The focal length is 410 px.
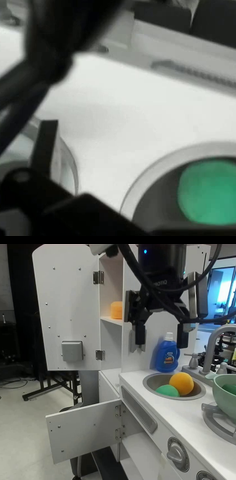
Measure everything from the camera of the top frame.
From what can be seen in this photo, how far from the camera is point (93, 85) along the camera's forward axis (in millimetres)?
301

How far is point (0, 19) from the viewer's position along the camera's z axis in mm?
305

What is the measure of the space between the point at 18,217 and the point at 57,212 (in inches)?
0.80

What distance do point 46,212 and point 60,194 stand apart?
0.012m

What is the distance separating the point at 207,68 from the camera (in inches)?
22.08

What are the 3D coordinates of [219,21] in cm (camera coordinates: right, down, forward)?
(17.6, -16.9, 71.2)

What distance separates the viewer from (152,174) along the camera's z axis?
0.321 m

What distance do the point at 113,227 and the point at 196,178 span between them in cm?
25.5

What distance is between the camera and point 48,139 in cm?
14.0

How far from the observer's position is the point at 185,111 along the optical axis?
30.2 cm

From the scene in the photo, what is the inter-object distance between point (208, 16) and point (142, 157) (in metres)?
0.477

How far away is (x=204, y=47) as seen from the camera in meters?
0.673

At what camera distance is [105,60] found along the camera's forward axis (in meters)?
0.294

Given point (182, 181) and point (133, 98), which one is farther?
point (182, 181)

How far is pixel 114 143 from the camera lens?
1.035ft

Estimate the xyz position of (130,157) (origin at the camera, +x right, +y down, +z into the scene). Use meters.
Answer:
(0.010, 0.031, 0.319)

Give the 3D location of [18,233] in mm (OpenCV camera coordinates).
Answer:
(-28, 32, 114)

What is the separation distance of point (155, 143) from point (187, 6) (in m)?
0.906
